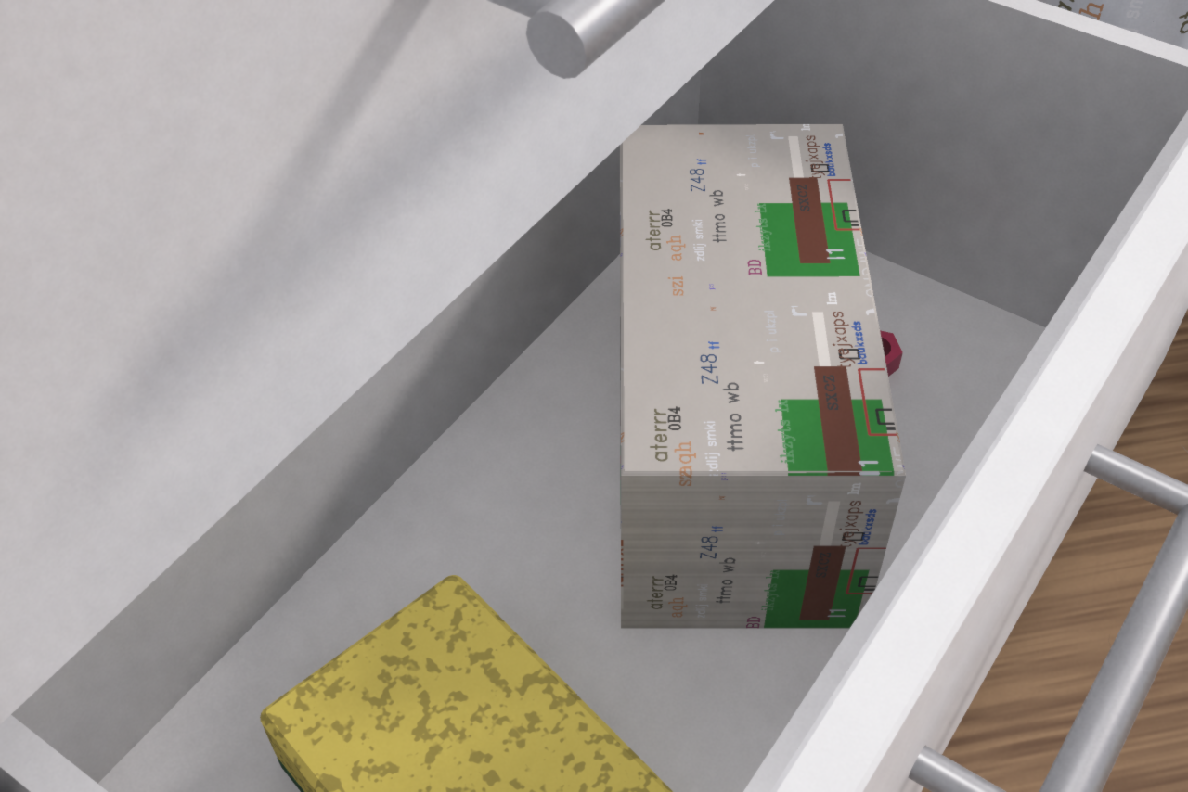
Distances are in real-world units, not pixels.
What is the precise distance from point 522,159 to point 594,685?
0.18 metres

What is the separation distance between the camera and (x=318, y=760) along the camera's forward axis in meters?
0.33

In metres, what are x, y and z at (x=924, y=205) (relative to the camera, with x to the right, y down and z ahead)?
(0.117, -0.067, 0.465)

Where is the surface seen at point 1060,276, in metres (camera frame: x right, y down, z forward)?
(0.159, -0.041, 0.450)

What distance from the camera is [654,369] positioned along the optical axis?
35.6 centimetres

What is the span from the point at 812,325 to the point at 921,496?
0.09m

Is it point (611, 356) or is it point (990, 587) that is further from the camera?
point (611, 356)

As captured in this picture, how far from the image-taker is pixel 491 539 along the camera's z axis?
1.353ft

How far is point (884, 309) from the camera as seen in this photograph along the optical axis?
1.559ft

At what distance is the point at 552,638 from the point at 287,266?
0.664 ft

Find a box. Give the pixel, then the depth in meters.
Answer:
[749, 382], 0.352 meters

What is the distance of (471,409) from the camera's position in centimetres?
44.7

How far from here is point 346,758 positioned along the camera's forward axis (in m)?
0.33

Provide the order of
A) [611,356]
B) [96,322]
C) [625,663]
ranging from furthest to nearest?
1. [611,356]
2. [625,663]
3. [96,322]

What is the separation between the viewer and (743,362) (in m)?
0.36

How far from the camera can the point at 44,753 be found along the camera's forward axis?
0.24 metres

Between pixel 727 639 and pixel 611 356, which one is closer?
pixel 727 639

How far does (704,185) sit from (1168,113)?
0.451 feet
